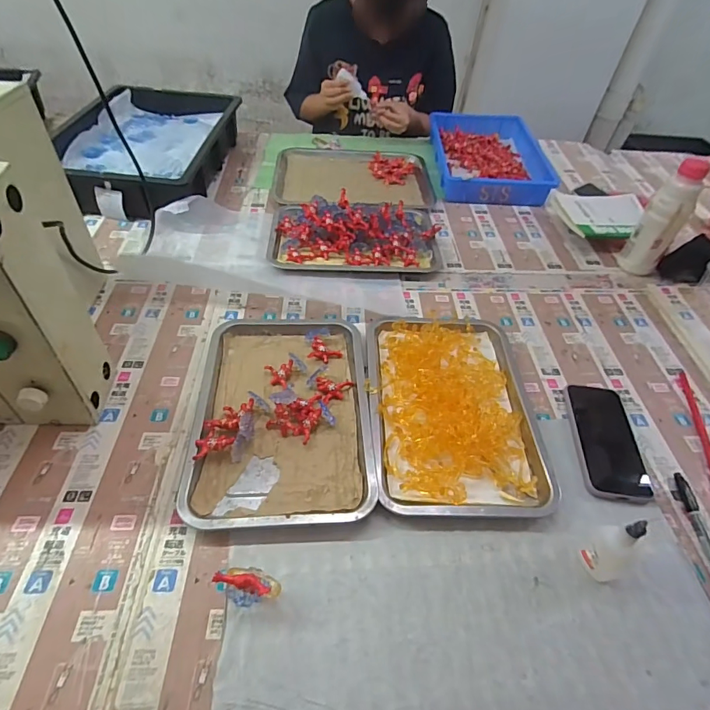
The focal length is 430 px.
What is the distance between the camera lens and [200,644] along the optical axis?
1.239 feet

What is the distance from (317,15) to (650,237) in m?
0.987

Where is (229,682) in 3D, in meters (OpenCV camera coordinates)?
(-0.106, 0.278, 0.361)

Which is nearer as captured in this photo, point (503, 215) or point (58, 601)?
point (58, 601)

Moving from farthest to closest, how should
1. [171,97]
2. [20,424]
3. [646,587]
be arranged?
[171,97] > [20,424] > [646,587]

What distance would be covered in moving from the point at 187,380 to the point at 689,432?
0.680 metres

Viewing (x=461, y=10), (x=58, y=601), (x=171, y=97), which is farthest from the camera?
(x=461, y=10)

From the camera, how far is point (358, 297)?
717 mm

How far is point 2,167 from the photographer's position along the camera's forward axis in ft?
1.212

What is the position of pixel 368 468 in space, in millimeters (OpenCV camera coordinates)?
(15, 129, 483)

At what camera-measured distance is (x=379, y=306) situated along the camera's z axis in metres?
0.708

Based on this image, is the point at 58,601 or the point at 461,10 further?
the point at 461,10

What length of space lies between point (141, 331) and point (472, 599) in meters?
0.560

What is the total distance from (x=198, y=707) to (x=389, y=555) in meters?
0.204

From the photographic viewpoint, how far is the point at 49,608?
0.387 metres

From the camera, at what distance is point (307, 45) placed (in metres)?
1.168

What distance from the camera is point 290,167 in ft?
3.397

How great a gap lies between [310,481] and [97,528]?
22.2 cm

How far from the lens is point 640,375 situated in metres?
0.639

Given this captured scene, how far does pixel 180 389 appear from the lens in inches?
22.41

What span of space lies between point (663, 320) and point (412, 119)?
2.706ft

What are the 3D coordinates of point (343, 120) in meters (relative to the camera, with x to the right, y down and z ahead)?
(-0.034, -0.667, 1.215)

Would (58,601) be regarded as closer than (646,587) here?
Yes
